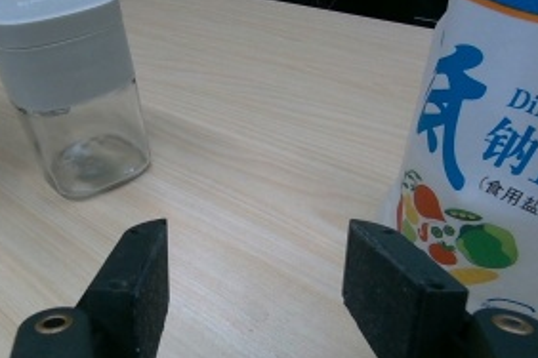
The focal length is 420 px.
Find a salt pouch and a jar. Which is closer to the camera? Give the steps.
Salt pouch: pixel (525, 157), depth ≈ 12.3 cm
Jar: pixel (79, 120), depth ≈ 26.2 cm
Depths: 12.3 < 26.2
Closer: salt pouch
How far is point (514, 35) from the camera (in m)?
0.12
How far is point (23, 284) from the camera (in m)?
0.23
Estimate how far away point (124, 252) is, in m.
0.09
